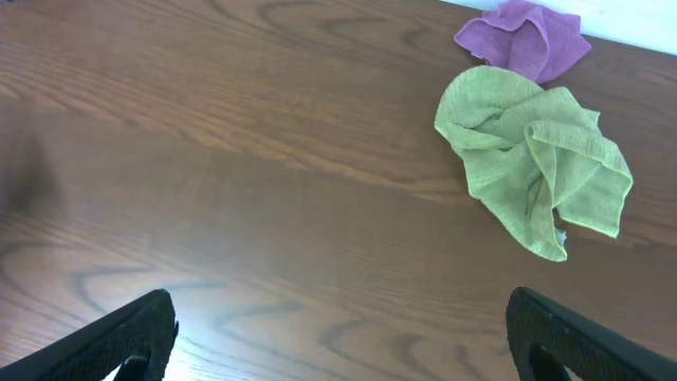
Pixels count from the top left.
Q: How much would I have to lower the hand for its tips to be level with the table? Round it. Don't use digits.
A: thirty-seven centimetres
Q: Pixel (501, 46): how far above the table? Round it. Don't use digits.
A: two centimetres
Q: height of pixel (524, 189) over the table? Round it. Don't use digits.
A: two centimetres
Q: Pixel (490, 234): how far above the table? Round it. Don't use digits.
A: zero centimetres
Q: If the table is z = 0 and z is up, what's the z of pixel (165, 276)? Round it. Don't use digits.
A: zero centimetres
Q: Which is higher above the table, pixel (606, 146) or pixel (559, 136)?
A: pixel (559, 136)
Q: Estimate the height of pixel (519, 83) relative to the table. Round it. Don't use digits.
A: three centimetres
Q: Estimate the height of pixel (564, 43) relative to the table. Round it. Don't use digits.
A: four centimetres
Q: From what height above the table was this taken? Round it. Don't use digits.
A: forty-seven centimetres
